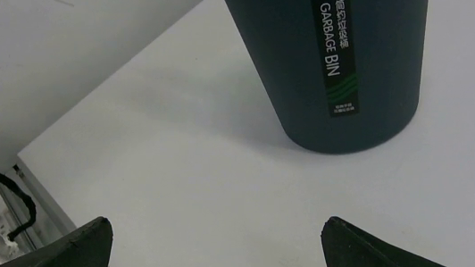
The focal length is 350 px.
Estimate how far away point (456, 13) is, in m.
0.45
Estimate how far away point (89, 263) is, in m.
0.12
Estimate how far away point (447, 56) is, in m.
0.41
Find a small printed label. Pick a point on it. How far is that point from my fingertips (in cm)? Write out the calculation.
Where the fingertips would meet: at (216, 225), depth: about 14.9 cm
Small printed label: at (330, 8), depth: about 25.0 cm
Forward = object depth - fingertip depth = 25.0 - 14.9 = 10.1 cm
Right of the fingertips: about 8.0 cm
Down from the fingertips: about -14.0 cm
Distance = sqrt(forward^2 + right^2 + down^2) = sqrt(10.1^2 + 8.0^2 + (-14.0)^2) = 19.0 cm
